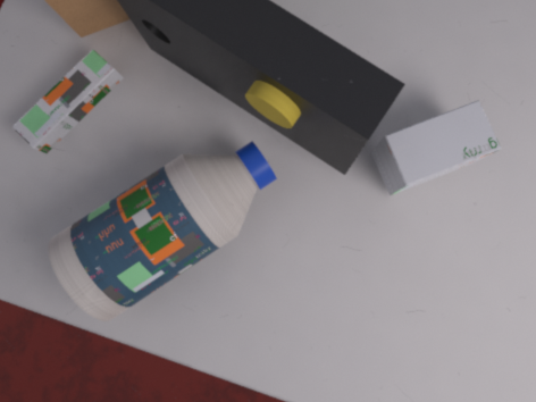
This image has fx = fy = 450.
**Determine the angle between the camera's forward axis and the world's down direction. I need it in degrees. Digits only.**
7

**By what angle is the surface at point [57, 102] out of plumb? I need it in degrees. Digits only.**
90

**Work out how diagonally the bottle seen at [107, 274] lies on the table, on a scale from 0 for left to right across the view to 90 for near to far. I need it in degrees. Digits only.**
33

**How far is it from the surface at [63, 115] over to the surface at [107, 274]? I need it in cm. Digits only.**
12.8

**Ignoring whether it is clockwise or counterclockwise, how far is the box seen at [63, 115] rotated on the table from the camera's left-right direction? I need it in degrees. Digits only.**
47

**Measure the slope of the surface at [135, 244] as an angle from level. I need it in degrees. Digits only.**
13

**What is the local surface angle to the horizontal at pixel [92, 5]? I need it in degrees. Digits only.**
90

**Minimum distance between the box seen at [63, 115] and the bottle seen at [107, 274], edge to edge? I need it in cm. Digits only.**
6.8

